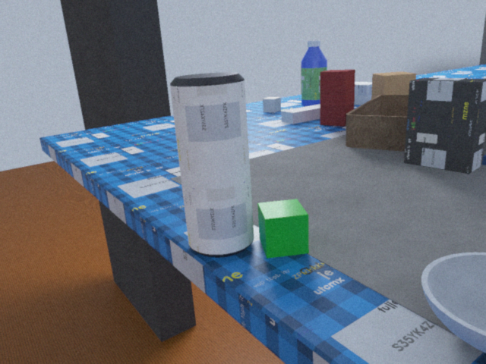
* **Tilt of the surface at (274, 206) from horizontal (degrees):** 0 degrees
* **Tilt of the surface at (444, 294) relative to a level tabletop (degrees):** 46 degrees
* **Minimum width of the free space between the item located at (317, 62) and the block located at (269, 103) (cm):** 7.4 centimetres
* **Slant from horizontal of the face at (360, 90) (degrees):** 90 degrees
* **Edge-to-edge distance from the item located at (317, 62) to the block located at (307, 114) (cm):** 11.0 centimetres
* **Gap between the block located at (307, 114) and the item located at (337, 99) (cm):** 3.4 centimetres
